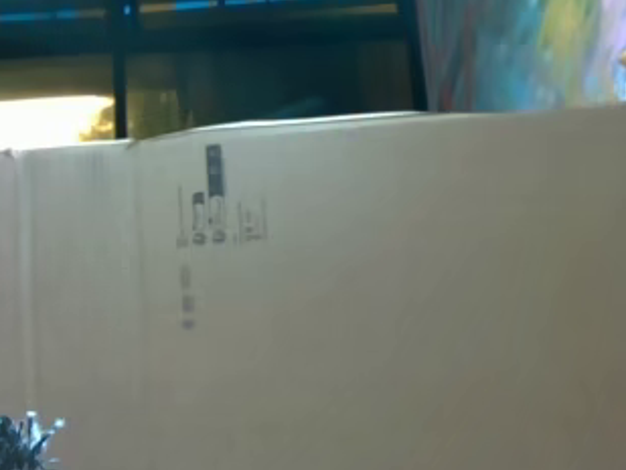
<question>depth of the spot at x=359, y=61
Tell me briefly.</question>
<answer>Somewhere near 275.5 cm.</answer>
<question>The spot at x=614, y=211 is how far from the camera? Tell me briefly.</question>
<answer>Estimated at 79.9 cm.</answer>
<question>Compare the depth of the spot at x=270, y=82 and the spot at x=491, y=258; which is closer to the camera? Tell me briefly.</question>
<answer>The spot at x=491, y=258.</answer>
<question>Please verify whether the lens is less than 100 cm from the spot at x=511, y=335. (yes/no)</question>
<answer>Yes</answer>
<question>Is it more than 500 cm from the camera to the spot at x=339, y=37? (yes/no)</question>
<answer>No</answer>
